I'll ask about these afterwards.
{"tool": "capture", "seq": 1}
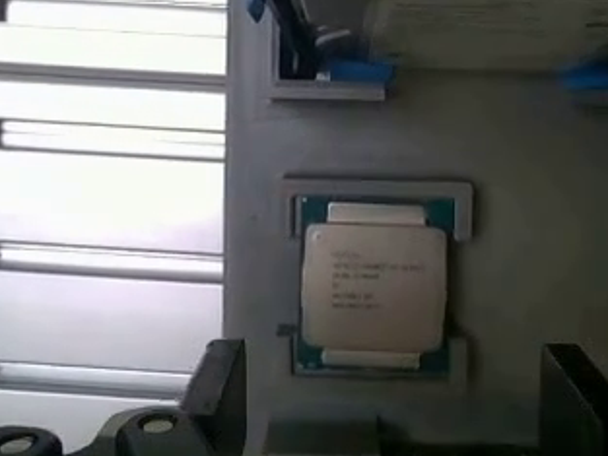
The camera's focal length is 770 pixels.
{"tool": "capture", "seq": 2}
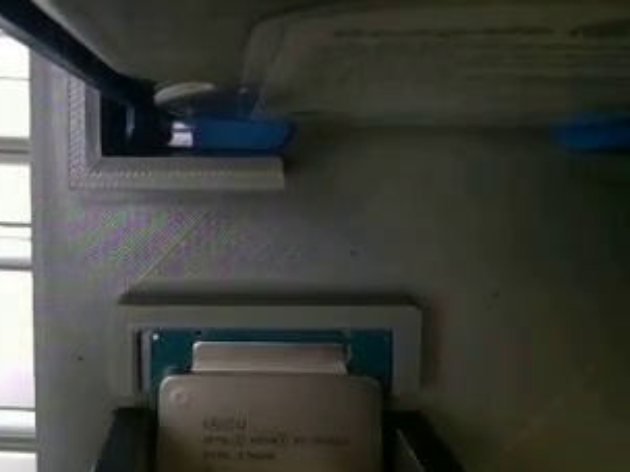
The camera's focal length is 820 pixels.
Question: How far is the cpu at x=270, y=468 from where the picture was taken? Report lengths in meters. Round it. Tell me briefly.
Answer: It's about 0.15 meters away.

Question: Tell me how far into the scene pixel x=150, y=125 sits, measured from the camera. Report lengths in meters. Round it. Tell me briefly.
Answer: It's 0.14 meters away.

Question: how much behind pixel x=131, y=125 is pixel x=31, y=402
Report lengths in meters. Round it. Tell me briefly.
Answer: By about 0.04 meters.

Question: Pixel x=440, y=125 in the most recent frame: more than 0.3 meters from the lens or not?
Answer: nope

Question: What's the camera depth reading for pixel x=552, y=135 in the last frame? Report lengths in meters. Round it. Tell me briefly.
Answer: Close to 0.17 meters.

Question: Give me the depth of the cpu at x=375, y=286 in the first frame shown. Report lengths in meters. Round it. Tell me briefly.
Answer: It's about 0.23 meters away.

